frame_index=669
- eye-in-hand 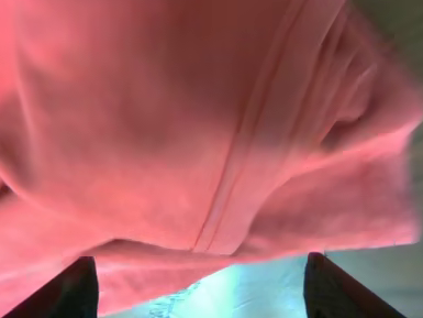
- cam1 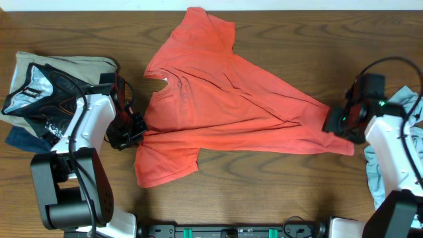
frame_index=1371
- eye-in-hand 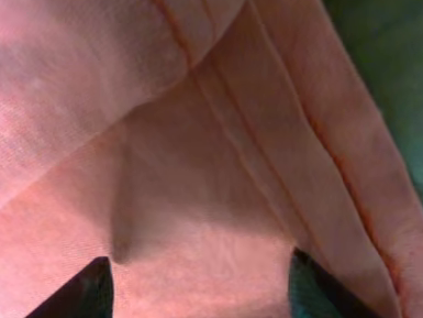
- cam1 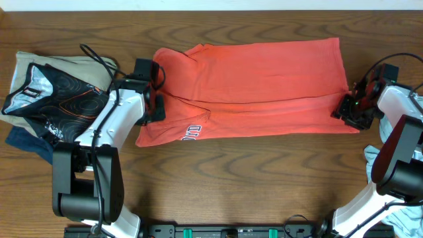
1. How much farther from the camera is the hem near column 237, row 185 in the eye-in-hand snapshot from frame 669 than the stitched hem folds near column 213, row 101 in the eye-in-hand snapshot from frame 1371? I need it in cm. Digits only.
7.7
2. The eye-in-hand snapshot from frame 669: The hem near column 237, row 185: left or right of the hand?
right
